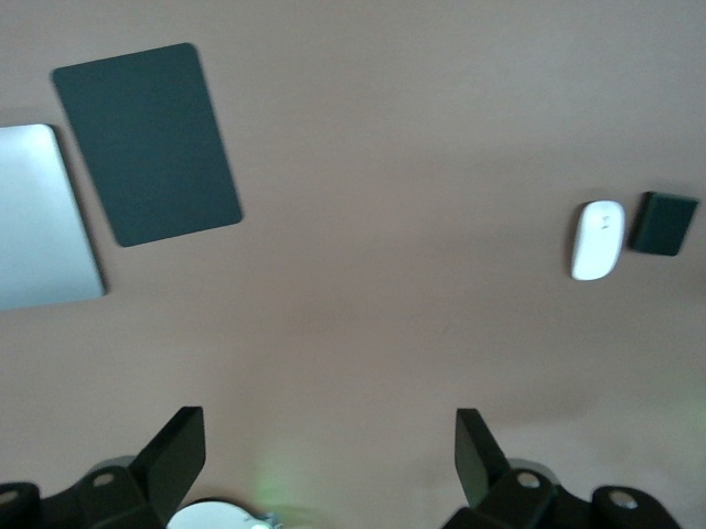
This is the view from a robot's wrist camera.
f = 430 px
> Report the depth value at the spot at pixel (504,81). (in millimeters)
524 millimeters
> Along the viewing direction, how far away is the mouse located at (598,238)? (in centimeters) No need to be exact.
58 centimeters
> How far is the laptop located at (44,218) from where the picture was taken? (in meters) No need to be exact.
0.50 meters
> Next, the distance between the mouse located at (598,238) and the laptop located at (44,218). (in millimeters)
703 millimeters
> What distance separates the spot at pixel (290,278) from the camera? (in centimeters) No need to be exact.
57 centimeters
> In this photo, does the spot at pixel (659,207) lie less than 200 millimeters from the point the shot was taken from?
no
